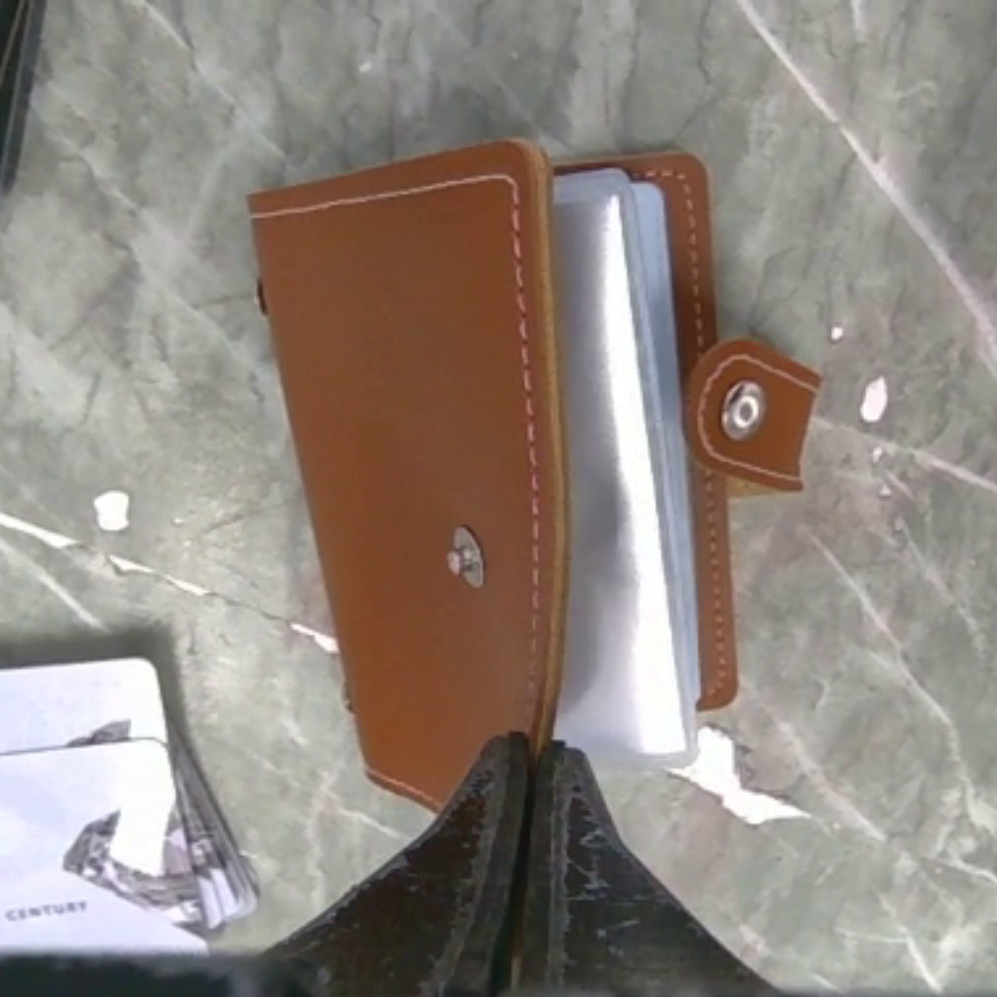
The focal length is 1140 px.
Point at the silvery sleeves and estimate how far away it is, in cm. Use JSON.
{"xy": [630, 473], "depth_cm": 17.1}
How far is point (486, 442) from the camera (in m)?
0.146
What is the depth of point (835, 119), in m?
0.199
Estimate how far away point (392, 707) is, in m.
0.184
